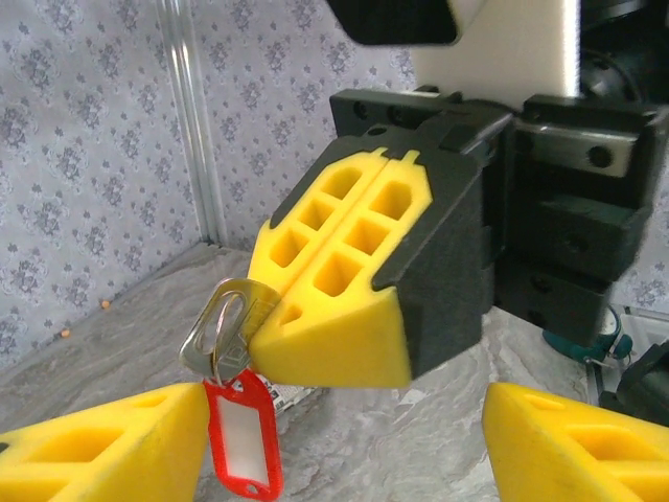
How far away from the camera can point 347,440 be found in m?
0.453

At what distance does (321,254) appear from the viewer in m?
0.102

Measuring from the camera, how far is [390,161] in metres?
0.109

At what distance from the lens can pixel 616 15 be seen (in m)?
0.139

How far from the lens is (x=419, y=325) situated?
0.099 m

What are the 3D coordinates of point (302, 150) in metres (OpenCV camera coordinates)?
(-0.068, -0.188, 0.759)

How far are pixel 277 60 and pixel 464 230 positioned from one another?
694 mm

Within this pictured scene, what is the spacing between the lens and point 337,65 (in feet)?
2.179

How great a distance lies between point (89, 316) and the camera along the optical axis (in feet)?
2.185

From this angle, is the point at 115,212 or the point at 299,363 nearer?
the point at 299,363

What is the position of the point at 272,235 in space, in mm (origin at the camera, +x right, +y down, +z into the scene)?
(-19, -4, 114)

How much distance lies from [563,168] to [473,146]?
0.089ft

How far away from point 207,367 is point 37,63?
2.126 feet

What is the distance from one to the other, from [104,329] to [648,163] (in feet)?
2.285

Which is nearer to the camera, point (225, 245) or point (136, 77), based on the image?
point (136, 77)

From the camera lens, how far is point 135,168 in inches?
28.25

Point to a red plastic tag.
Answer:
(243,439)

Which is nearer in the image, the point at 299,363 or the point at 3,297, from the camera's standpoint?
the point at 299,363

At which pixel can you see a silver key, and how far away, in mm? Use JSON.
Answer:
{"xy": [235, 355], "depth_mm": 96}
